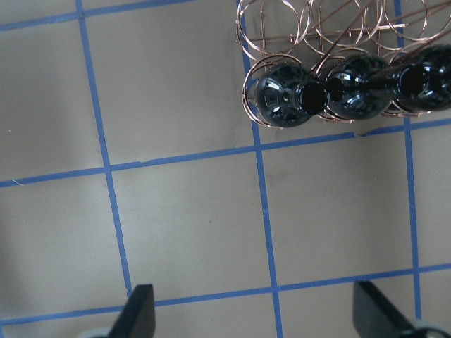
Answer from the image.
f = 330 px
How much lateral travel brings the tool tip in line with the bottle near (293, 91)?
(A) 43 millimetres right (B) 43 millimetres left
(A) 43 millimetres right

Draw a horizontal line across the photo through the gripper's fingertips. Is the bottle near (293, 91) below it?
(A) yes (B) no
(B) no

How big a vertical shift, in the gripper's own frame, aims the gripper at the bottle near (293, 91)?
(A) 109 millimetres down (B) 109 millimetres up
(B) 109 millimetres up

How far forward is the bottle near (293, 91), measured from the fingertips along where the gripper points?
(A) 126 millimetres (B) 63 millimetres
(A) 126 millimetres

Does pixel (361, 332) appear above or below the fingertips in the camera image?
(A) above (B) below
(B) below

